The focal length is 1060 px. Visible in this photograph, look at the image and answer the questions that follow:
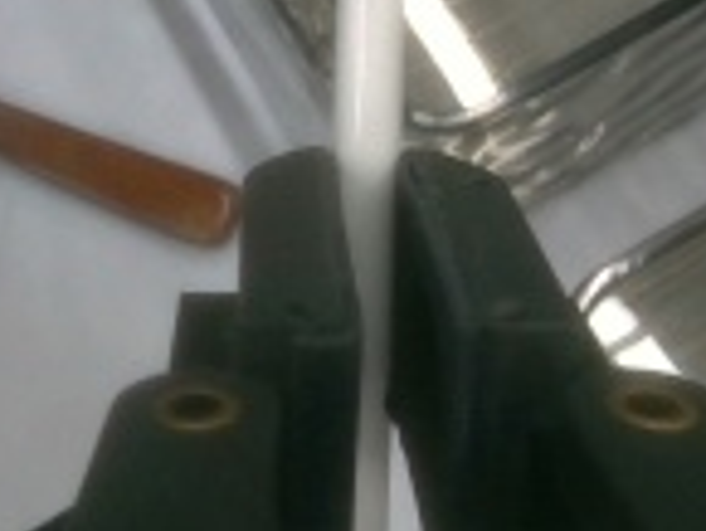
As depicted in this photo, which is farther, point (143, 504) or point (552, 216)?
point (552, 216)

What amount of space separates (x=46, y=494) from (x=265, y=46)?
10.9cm

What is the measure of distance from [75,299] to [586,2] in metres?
0.131

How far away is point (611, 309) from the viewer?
0.220 m

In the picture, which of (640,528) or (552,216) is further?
(552,216)

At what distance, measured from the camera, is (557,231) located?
0.744ft

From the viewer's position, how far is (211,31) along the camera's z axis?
0.244m

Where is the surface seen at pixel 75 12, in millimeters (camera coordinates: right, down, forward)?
(-67, -61, 247)

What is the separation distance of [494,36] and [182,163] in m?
0.076

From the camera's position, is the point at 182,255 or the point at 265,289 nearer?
the point at 265,289

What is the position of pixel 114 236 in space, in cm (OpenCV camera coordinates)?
(-5.3, -0.7, 23.2)

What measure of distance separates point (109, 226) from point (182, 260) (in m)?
0.019

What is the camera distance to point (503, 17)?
0.781 ft

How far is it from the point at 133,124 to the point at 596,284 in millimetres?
107

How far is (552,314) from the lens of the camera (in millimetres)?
73

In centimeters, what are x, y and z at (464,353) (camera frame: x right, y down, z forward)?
(0.7, 0.6, 7.1)

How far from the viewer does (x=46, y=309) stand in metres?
0.229

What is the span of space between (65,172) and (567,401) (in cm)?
18.2

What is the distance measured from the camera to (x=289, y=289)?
74mm

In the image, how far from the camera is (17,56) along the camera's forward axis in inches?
9.65

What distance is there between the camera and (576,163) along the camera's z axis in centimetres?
21.0
